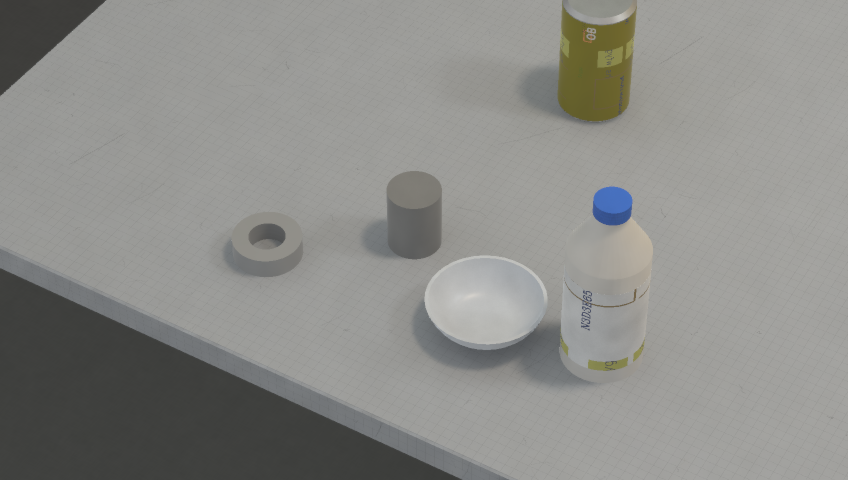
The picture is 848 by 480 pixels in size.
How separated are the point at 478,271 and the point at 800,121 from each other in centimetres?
36.4

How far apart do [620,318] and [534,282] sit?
11.8 cm

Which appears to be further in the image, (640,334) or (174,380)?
(174,380)

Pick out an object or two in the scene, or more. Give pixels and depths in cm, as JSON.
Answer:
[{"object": "cylinder", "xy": [414, 214], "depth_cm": 189.9}]

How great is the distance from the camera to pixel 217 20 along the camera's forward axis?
216.8 cm

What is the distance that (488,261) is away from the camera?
6.223 ft

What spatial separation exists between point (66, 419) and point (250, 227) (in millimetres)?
1098

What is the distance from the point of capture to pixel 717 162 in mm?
2022

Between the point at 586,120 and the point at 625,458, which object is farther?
the point at 586,120

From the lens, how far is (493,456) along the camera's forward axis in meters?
1.780

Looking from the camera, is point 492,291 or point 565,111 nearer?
point 492,291

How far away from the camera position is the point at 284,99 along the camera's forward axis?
6.842 ft

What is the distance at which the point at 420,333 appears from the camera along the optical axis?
1.875 meters

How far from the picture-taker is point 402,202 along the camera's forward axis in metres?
1.900

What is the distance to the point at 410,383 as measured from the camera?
1.836 meters

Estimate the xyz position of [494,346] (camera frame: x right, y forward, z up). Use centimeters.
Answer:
(5.7, 183.1, -8.6)

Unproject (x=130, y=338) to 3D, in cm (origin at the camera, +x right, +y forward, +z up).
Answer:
(-39.7, 306.2, -13.3)

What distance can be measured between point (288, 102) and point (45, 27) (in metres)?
1.540
